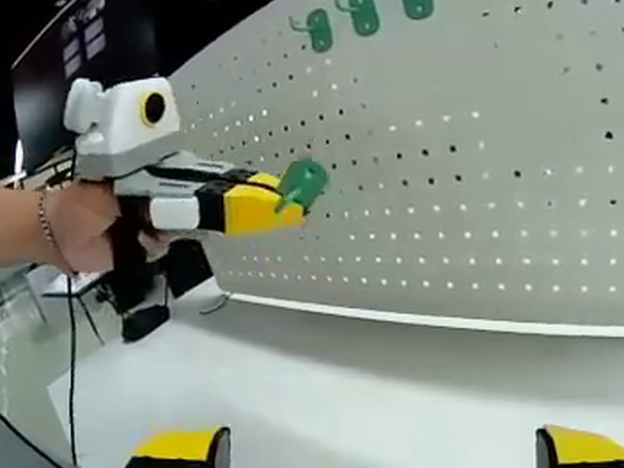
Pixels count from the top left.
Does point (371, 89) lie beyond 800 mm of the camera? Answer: Nope
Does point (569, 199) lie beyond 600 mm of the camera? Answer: Nope
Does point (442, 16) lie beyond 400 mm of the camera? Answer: Nope
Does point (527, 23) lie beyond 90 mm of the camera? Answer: Yep
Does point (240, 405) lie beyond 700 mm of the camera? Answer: Nope
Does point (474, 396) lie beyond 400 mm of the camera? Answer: Nope
